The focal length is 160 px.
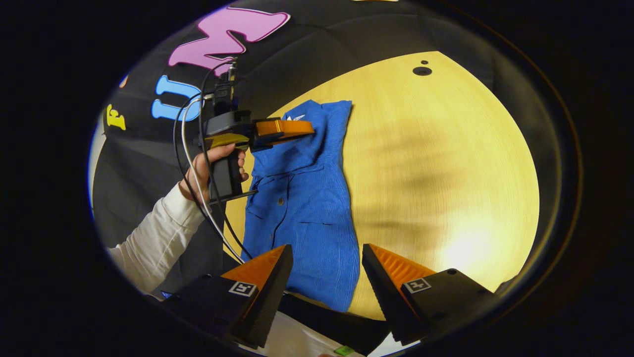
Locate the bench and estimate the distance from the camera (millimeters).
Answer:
(446, 173), 191 millimeters

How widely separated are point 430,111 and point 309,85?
0.441m

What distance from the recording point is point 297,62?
0.358 metres

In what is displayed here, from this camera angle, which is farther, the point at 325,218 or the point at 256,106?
the point at 256,106

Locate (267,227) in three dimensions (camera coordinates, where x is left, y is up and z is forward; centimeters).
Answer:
(15.3, -15.3, 44.4)

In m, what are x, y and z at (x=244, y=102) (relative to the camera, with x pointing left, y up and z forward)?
(0.315, 0.385, 0.547)

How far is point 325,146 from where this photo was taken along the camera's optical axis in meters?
0.349

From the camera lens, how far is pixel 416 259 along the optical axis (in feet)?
0.604

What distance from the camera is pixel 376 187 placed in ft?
0.878

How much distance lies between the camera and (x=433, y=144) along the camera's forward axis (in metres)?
0.215

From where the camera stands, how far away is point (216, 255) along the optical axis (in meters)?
0.872

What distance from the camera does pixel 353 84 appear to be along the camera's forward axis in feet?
1.245

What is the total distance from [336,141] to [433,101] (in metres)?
0.241

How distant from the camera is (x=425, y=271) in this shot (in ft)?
0.236

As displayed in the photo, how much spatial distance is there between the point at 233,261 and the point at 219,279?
114.0cm

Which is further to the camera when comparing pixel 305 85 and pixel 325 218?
pixel 305 85

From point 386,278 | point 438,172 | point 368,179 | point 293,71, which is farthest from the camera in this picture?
point 293,71

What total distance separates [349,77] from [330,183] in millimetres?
402
